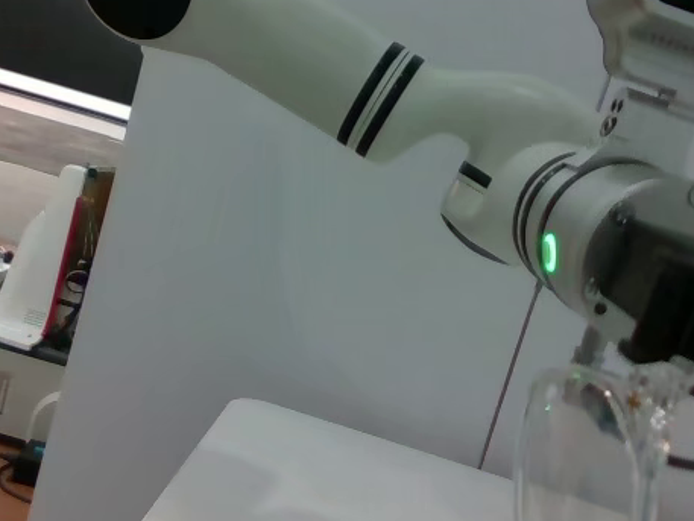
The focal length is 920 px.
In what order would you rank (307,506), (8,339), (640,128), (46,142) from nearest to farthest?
1. (640,128)
2. (307,506)
3. (8,339)
4. (46,142)

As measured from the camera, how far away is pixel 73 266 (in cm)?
203.0

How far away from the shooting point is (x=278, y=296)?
0.811m

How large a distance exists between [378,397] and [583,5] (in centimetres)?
37.2

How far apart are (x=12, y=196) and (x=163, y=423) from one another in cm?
317.5

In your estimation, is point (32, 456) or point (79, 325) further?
point (32, 456)

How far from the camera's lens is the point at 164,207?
812 mm

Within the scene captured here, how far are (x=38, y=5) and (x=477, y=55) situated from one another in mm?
3464

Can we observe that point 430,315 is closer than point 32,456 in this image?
Yes

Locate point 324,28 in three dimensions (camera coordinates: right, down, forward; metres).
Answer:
(-0.011, -0.117, 0.457)

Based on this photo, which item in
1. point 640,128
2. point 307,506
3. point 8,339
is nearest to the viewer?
point 640,128

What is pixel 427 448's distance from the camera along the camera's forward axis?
81.5 centimetres

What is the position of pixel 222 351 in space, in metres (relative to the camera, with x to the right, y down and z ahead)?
(-0.111, 0.081, 0.825)

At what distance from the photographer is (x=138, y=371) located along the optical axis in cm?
83.9

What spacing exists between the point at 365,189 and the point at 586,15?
22.9 centimetres

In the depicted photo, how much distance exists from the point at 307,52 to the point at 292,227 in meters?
0.354

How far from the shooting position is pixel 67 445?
861 mm

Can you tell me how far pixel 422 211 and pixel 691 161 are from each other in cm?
22.1

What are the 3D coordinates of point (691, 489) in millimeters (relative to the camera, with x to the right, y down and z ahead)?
(290, 193, 790)

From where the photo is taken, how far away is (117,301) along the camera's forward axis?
0.832 m

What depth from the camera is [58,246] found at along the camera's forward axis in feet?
6.585

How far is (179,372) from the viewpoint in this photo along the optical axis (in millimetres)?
834
